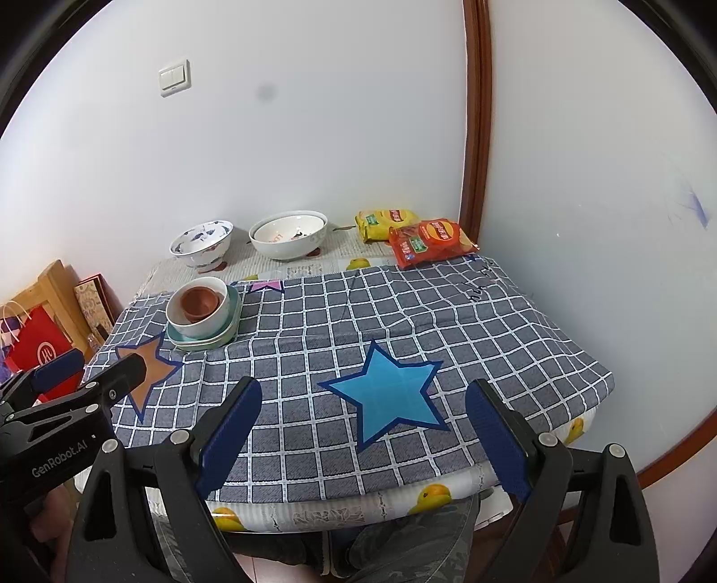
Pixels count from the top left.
Operator: What's the distance to pixel [319, 505] from the camera position (cm)? Say it as you would aloud.
Robot: Twenty-four centimetres.
Operator: So how far away from us is pixel [315, 107] in this picture (cm)? Say it as you would aloud.
Robot: Fifty-six centimetres.
Operator: Estimate the distance from the camera to pixel [485, 420]. In cm, please. Say it as you would aloud.
Robot: Nine centimetres.
